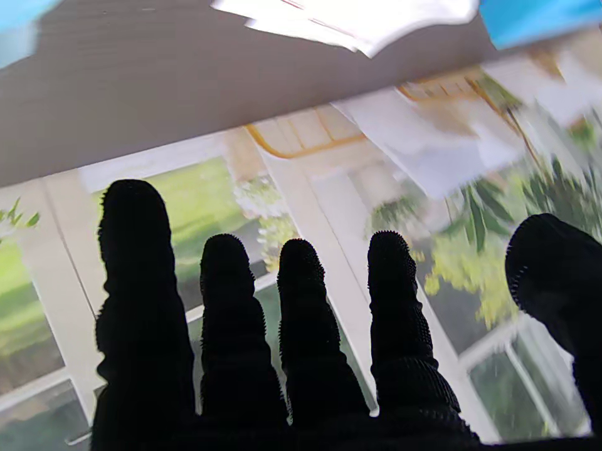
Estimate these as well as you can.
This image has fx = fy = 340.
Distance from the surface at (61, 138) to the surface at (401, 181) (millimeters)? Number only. 441
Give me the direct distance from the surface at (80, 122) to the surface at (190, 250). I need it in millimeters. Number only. 188
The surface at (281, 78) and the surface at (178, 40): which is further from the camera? surface at (281, 78)
